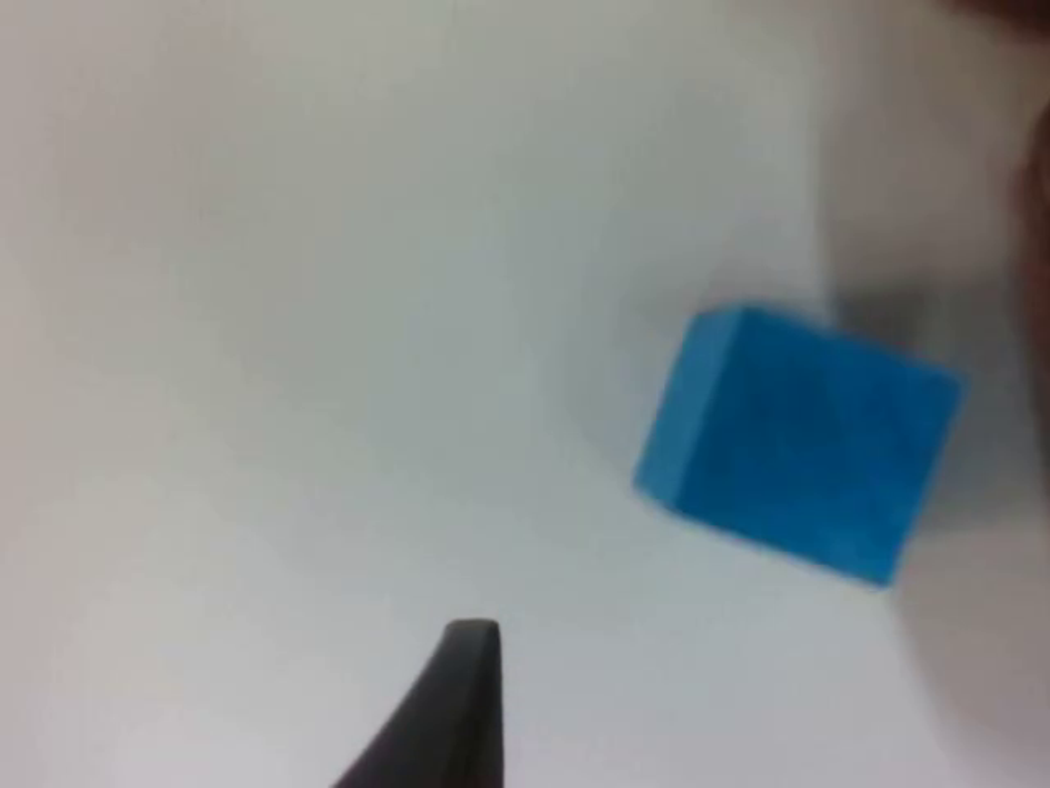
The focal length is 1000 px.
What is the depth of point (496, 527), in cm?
25.4
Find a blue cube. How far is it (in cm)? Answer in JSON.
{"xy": [796, 439], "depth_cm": 21.1}
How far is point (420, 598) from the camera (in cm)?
25.4
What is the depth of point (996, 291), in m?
0.259
